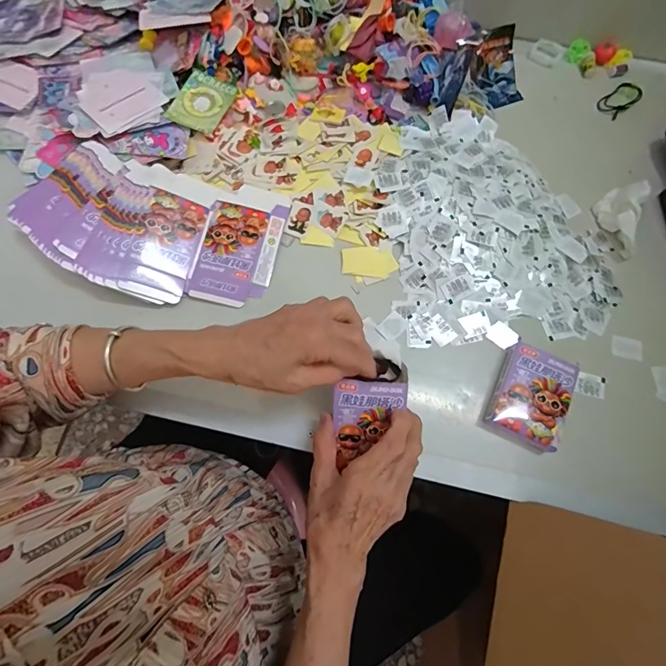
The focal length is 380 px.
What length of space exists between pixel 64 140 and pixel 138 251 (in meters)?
0.201

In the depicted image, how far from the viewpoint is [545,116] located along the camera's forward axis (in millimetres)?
521

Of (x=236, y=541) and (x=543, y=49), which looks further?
(x=543, y=49)

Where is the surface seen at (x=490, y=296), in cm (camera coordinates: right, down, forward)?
(17.5, -4.0, 42.5)

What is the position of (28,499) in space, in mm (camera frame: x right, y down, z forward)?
(-171, 93, 214)

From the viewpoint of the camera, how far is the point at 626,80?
0.529 metres

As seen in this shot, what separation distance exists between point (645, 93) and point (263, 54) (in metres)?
0.518

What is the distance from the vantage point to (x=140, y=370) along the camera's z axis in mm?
289

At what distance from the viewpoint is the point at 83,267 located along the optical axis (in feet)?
1.311

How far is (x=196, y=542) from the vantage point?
301mm

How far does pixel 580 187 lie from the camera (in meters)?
0.484

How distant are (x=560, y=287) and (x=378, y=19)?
42.2cm

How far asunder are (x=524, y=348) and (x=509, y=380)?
0.039 metres

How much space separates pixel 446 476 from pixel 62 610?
31.0cm

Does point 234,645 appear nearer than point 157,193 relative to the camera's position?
Yes

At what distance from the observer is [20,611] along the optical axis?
0.183m

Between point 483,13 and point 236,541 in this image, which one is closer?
point 236,541

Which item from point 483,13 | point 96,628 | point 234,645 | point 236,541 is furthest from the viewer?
point 483,13

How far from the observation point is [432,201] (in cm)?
43.9

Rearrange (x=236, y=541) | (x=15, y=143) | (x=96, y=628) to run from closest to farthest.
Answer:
(x=96, y=628), (x=236, y=541), (x=15, y=143)

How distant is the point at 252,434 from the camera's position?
390 mm

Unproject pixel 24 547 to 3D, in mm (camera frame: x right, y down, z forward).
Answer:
(-166, 115, 205)

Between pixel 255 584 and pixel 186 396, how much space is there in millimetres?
191
